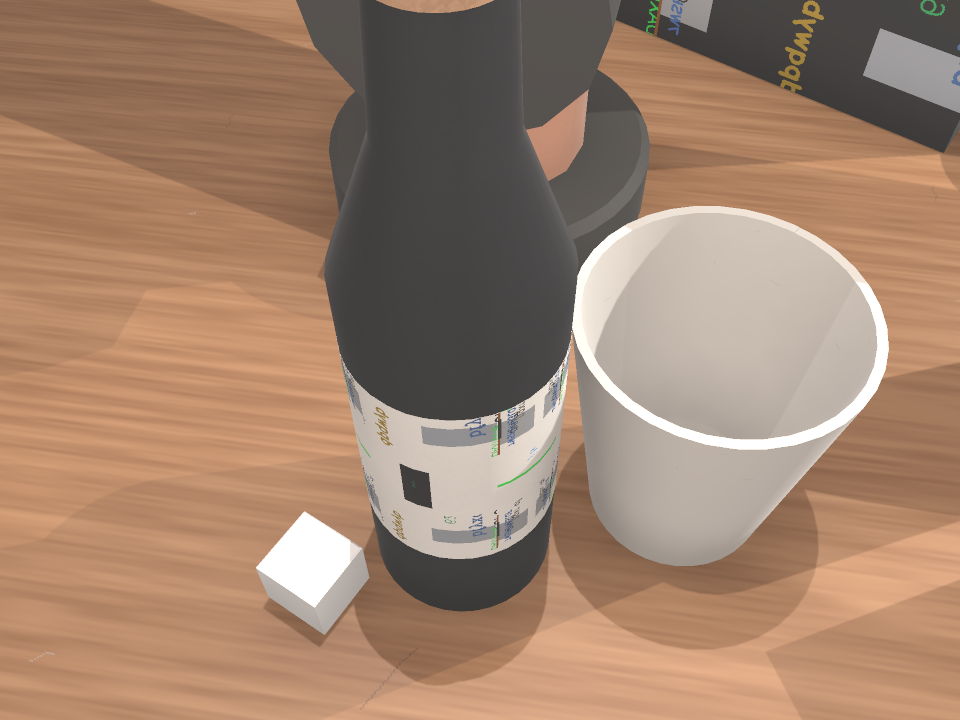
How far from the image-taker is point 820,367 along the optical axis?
300mm

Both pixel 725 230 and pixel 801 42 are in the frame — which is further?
pixel 801 42

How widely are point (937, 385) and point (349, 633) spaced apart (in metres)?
0.240

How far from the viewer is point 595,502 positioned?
33.6cm

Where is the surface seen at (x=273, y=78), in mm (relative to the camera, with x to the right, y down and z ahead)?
(-105, -143, 493)

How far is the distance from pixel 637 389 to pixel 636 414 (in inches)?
3.80

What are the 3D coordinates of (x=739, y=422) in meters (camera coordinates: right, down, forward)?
(0.093, 0.022, 0.348)

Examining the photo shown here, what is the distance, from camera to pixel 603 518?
13.20 inches

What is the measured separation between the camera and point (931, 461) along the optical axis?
355mm

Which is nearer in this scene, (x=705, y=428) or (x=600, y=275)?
(x=600, y=275)

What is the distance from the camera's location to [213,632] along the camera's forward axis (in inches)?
12.54

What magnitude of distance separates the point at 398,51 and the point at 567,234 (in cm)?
6.9

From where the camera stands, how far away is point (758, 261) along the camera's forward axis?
0.304m

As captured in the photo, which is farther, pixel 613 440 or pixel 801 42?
pixel 801 42

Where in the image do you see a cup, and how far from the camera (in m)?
(715, 365), 0.340 m

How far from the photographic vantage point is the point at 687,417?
0.362 meters

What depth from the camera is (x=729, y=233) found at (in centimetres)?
30.1

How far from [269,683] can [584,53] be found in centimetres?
22.3
